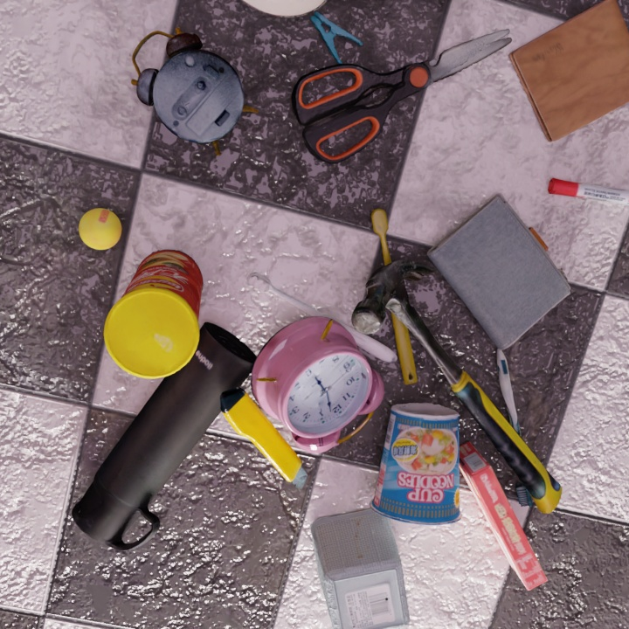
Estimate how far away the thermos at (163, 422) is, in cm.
81.4
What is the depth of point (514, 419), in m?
0.870
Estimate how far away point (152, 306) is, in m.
0.674
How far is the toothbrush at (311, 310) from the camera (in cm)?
83.0
